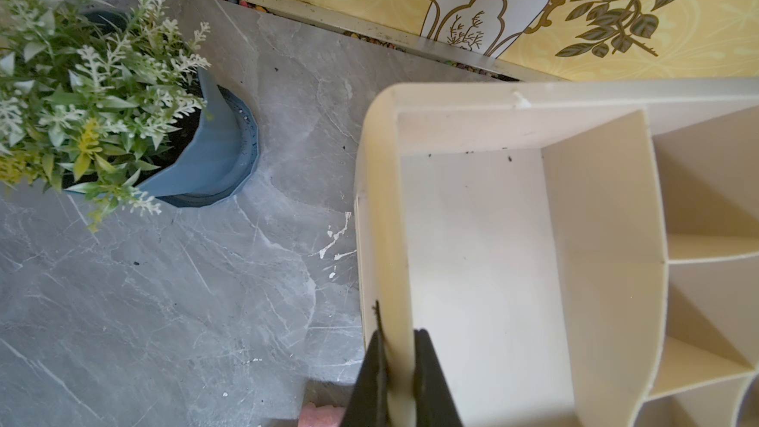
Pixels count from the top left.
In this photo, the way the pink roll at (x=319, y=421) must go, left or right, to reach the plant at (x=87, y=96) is left.
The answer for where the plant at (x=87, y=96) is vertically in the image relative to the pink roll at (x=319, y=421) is up.
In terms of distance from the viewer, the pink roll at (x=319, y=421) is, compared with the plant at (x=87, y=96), farther.
